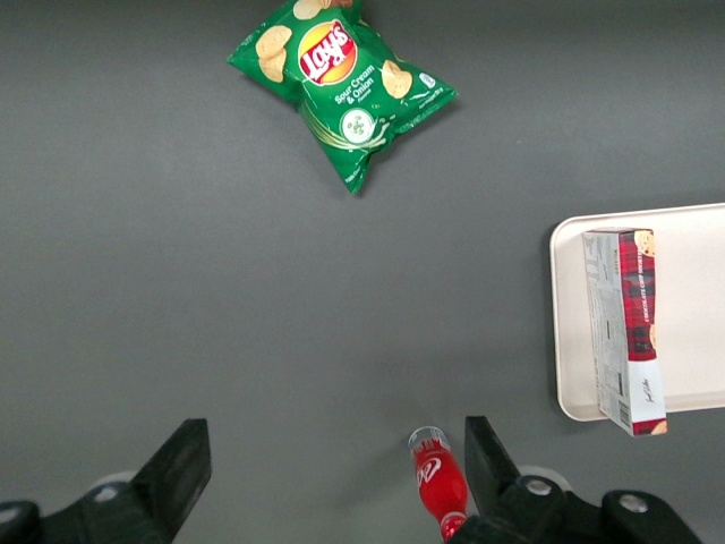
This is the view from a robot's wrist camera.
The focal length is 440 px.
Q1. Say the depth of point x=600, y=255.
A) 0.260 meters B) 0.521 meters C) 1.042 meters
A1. B

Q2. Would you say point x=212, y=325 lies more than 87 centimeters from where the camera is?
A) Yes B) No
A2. B

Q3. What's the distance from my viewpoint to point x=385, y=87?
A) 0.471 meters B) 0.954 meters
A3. A

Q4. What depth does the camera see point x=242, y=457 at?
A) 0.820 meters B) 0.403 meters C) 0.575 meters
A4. C

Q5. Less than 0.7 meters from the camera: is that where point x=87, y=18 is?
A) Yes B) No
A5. A

